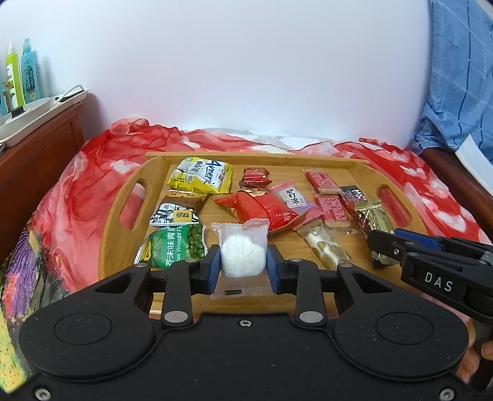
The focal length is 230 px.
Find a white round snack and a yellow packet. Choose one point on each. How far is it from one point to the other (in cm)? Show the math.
White round snack: at (243, 258), depth ≈ 13.8 cm
Yellow packet: at (199, 176), depth ≈ 28.8 cm
Offset in the image plane ≈ 8.4 cm
Depth offset = 28.8 − 13.8 = 15.0 cm
Straight-line distance = √(offset in the image plane² + depth offset²) = √(8.4² + 15.0²) = 17.2 cm
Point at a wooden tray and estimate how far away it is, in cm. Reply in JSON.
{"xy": [120, 242], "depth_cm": 19.9}
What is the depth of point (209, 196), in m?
0.292
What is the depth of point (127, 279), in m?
0.082
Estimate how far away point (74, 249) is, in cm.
20.7
